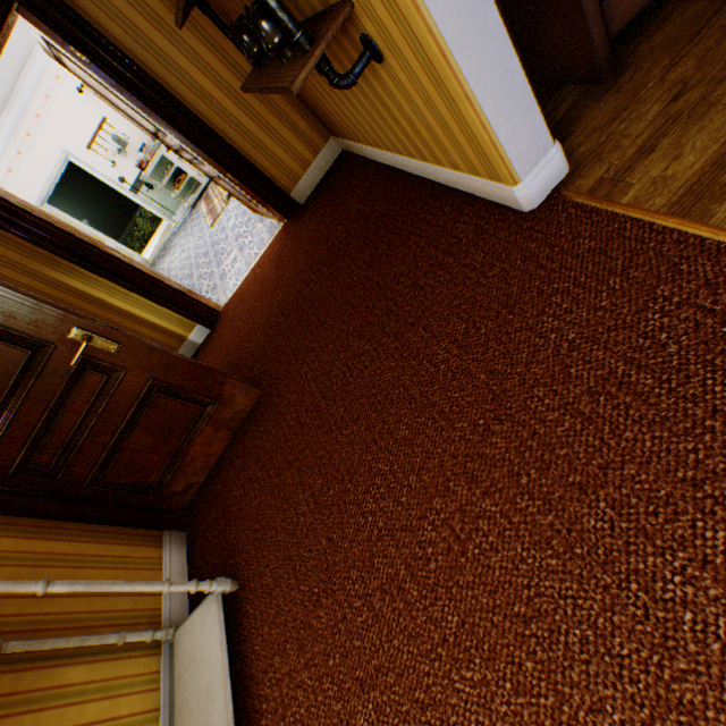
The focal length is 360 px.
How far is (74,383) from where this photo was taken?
2.12 metres

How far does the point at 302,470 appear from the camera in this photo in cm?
209

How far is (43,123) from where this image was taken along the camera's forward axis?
22.7ft

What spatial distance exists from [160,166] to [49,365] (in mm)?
7822

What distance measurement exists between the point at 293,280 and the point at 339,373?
1328mm

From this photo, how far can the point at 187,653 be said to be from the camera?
1.92 metres

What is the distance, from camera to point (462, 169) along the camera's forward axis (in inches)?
74.1

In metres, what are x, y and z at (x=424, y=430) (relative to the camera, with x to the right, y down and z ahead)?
(0.28, 0.30, 1.63)

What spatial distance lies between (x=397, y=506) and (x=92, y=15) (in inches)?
148

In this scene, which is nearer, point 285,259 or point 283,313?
point 283,313

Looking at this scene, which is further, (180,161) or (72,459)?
(180,161)

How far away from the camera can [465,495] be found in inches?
54.7

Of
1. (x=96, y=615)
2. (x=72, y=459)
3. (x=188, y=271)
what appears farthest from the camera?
(x=188, y=271)

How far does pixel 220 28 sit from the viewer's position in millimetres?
2137

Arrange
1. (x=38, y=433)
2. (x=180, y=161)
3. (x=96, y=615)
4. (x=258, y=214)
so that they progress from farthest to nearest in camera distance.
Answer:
(x=180, y=161), (x=258, y=214), (x=38, y=433), (x=96, y=615)

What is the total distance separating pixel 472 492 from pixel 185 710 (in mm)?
1793

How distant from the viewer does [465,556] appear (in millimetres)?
1302

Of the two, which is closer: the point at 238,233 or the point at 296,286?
the point at 296,286

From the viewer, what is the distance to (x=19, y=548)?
1.96 meters

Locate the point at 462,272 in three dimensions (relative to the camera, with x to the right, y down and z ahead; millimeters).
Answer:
(509, -462, 1860)

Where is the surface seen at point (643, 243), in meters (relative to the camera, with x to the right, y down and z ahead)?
(1.02, -0.43, 1.32)

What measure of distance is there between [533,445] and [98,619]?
7.88 ft

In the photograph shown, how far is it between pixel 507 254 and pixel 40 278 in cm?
387
